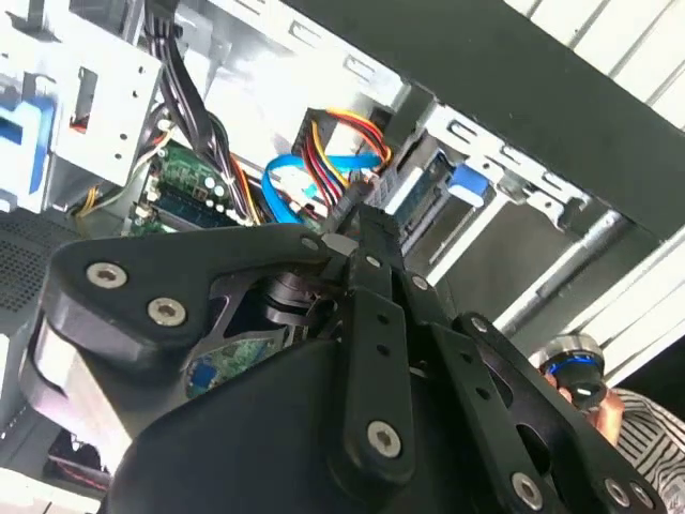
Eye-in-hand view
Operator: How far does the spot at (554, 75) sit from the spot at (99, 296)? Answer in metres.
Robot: 0.156 m
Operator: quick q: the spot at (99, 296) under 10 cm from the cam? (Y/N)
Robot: Y
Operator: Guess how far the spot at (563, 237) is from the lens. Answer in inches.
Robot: 8.2 in
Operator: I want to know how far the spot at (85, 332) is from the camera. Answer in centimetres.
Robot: 6.5 cm
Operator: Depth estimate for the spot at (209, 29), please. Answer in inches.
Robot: 9.8 in
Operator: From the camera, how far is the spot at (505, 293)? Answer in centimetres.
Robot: 24.5 cm
